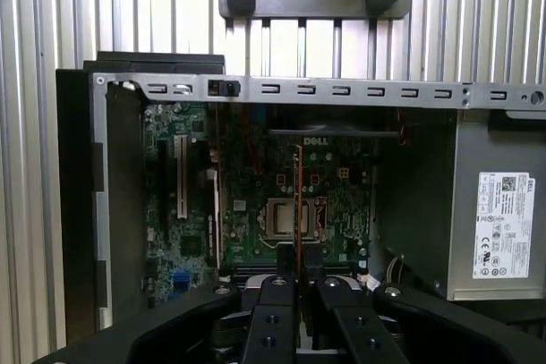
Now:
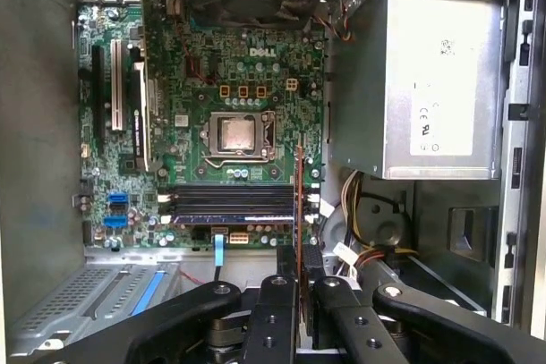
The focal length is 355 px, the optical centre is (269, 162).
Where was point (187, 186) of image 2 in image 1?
[244, 265]
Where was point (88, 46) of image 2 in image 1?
[153, 138]
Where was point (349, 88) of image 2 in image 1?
[403, 189]
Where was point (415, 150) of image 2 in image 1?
[477, 275]
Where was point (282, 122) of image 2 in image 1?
[333, 205]
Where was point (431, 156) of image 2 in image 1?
[491, 280]
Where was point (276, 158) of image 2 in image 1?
[326, 239]
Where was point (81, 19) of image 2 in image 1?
[147, 113]
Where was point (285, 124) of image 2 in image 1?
[335, 207]
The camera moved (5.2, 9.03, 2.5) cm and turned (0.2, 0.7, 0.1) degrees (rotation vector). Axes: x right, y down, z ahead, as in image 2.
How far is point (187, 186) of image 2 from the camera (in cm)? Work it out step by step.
In image 1: (244, 265)
Lens distortion: small
Without the rotation = (244, 265) rotated by (-0.2, -0.7, -0.1) degrees = (240, 266)
Parallax in y = 266 − 186 = 80 px
Pixels from centre = 266 − 162 = 104 px
Depth = (focal length × move down − pixels from centre × move ahead) / parallax = (355 × 9.03 − 104 × 2.5) / 80 = (3205.65 − 260) / 80 = 2945.65 / 80 = 36.8 cm
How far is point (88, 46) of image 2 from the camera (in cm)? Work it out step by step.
In image 1: (153, 138)
Lens distortion: small
Without the rotation = (153, 138) rotated by (-0.2, -0.7, -0.1) degrees = (148, 139)
Parallax in y = 139 − 46 = 93 px
Pixels from centre = 139 − 162 = -23 px
Depth = (focal length × move down − pixels from centre × move ahead) / parallax = (355 × 9.03 − (-23) × 2.5) / 93 = (3205.65 − (-57.5)) / 93 = 3263.15 / 93 = 35.1 cm
